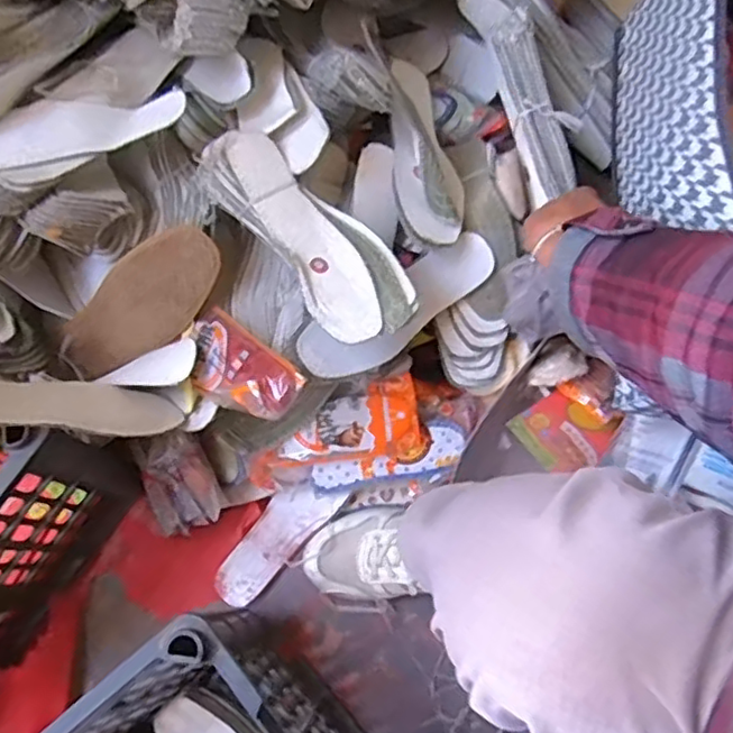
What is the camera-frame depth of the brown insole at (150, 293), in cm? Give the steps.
Edges: (206, 234), (80, 378)
Physical span across the line of sight ≈ 17.7 cm
Span in the image = √((206 − 80)² + (378 − 234)²) = 191 px
Focal length ≈ 680 px
Distance from the camera = focal length × physical span / span in the image = 680 × 17.7 / 191 = 63.0 cm
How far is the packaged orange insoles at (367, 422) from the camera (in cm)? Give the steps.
Edges: (250, 479), (458, 393)
Physical span across the line of sight ≈ 23.5 cm
Span in the image = √((458 − 250)² + (479 − 393)²) = 225 px
Distance from the camera = focal length × physical span / span in the image = 680 × 23.5 / 225 = 71.0 cm
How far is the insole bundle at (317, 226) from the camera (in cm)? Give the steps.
Edges: (225, 132), (390, 330)
Physical span across the line of sight ≈ 22.2 cm
Span in the image = √((390 − 225)² + (330 − 132)²) = 258 px
Distance from the camera = focal length × physical span / span in the image = 680 × 22.2 / 258 = 58.5 cm
